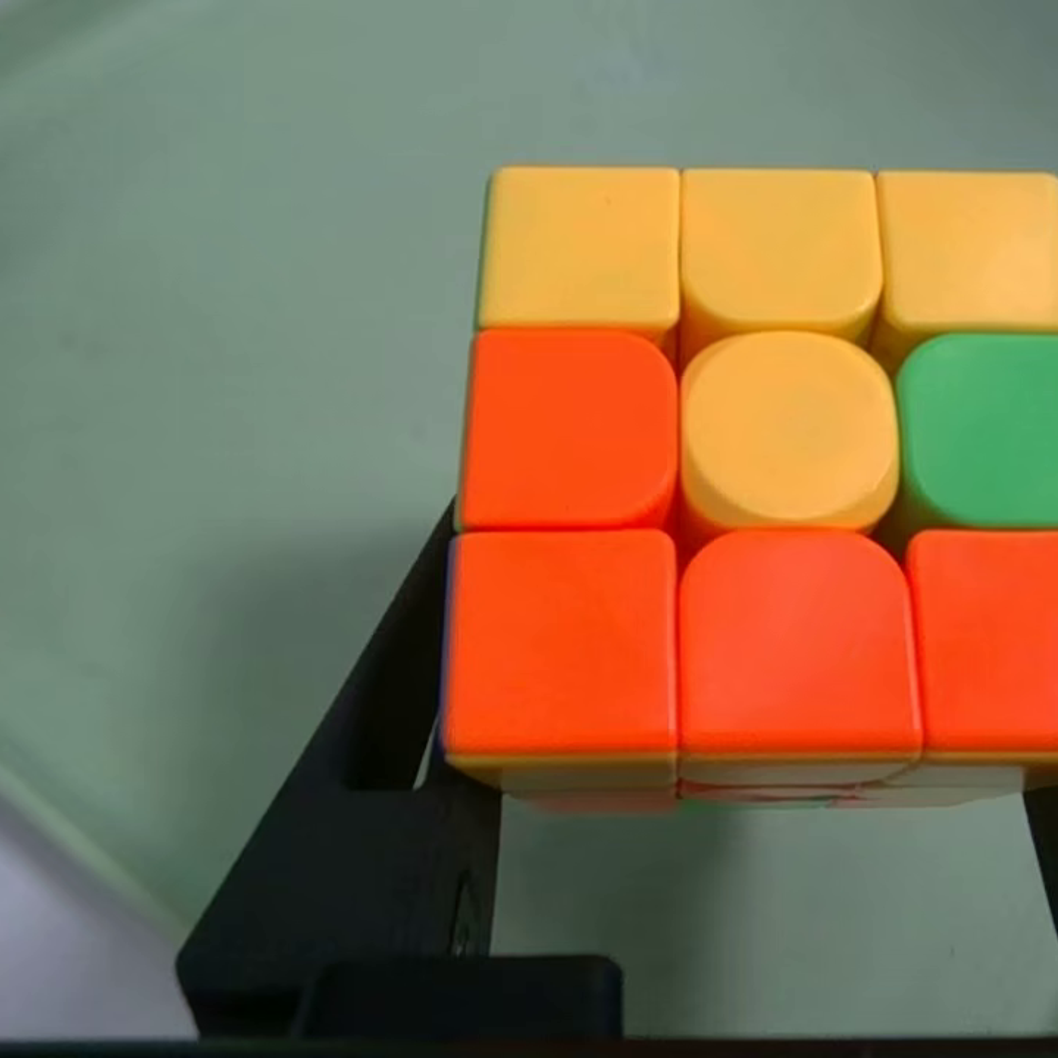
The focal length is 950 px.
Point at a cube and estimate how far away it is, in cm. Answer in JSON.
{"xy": [794, 440], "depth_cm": 8.5}
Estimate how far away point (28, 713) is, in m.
0.141
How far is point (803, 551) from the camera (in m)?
0.082
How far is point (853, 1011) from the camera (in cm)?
14.2
